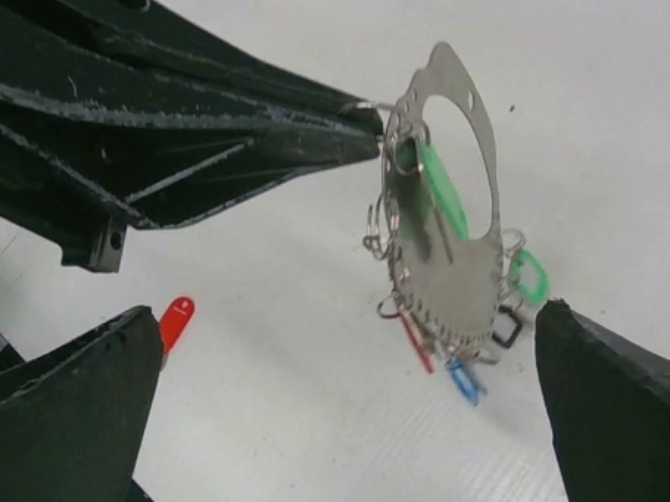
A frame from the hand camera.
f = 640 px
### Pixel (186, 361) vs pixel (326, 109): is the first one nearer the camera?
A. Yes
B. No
B.

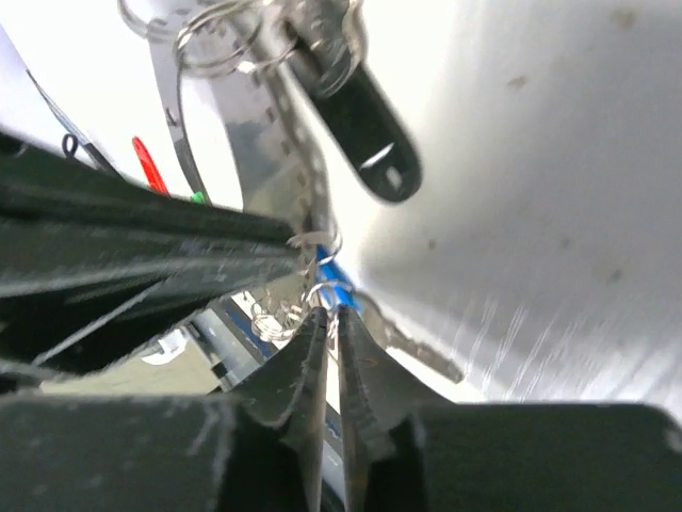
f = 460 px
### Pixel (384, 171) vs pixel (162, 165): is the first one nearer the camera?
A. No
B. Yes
B.

